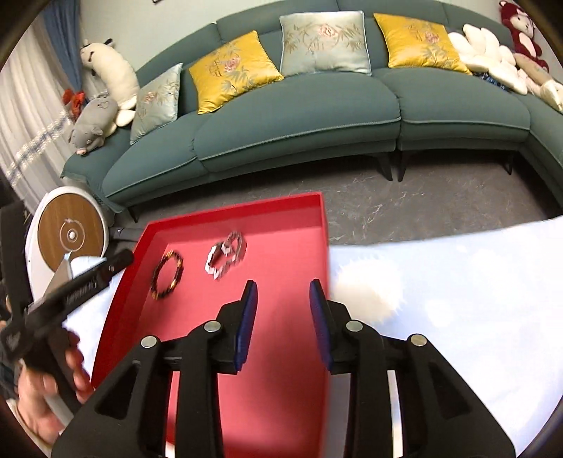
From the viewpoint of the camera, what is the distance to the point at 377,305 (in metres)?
0.164

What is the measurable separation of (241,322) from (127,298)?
220mm

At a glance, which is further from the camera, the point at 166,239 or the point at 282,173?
the point at 282,173

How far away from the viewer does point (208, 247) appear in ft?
0.878

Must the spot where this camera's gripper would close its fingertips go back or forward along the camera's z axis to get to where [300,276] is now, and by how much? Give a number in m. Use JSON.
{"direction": "forward", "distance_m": 0.077}

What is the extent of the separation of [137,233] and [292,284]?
116.7 centimetres

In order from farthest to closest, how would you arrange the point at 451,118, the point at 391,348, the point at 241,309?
1. the point at 451,118
2. the point at 241,309
3. the point at 391,348

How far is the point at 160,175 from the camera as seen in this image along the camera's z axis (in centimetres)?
76.9

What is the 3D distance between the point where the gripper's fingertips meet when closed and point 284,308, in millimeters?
71

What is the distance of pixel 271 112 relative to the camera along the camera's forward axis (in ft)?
2.026

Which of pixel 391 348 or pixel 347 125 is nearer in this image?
pixel 391 348

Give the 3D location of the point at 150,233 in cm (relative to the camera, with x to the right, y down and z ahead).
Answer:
(-18.5, 0.6, 26.4)

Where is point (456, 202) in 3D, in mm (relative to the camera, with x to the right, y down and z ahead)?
(666, -99, 623)

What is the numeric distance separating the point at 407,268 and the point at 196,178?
81.7 cm

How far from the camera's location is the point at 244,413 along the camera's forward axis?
5.14 inches

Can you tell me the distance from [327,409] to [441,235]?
0.704 m

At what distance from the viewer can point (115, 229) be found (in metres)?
1.064

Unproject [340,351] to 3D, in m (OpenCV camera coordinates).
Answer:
(0.022, 0.046, 0.070)

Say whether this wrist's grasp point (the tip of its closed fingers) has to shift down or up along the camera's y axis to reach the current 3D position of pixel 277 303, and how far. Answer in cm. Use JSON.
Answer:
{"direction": "down", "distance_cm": 3.3}

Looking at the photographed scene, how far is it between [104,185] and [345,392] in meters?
1.314

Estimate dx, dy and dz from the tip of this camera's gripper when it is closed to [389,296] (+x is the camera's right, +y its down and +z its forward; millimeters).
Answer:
(93, 22, 36)

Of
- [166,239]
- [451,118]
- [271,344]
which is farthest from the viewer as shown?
[451,118]

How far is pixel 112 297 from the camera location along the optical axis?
260 millimetres

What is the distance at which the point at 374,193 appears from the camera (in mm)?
775

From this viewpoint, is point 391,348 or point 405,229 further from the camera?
point 405,229

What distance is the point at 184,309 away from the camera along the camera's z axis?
21.8 cm

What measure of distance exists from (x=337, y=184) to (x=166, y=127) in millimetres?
870
